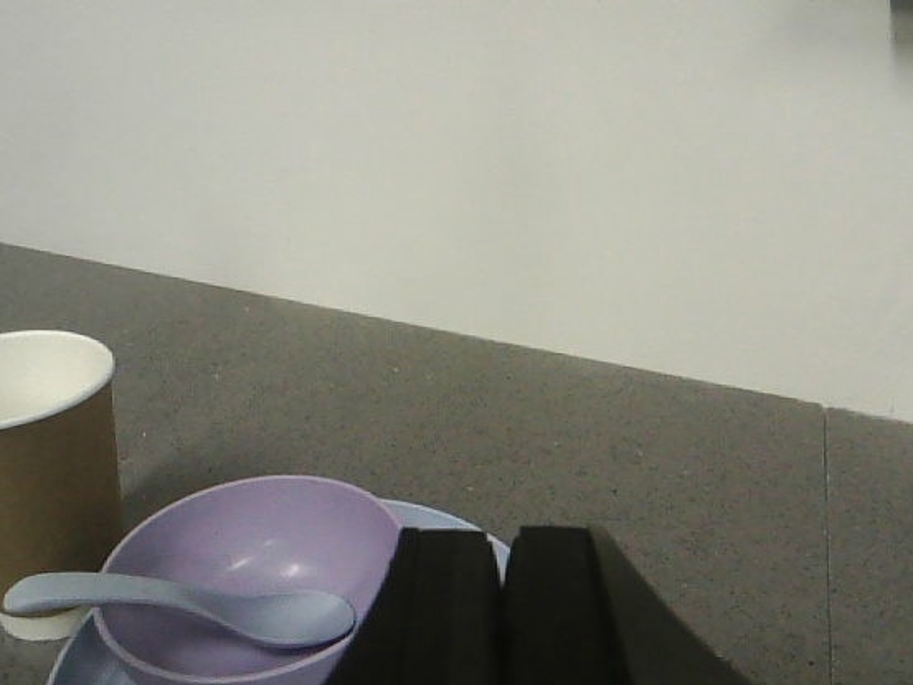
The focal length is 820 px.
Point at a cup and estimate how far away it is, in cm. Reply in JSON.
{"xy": [45, 436], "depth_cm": 35.1}
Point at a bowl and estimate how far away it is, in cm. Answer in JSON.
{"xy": [261, 535], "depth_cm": 42.3}
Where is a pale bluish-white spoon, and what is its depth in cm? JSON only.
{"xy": [291, 619], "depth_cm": 39.8}
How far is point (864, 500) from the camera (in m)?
0.541
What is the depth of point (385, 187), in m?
0.701
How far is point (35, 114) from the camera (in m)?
0.792
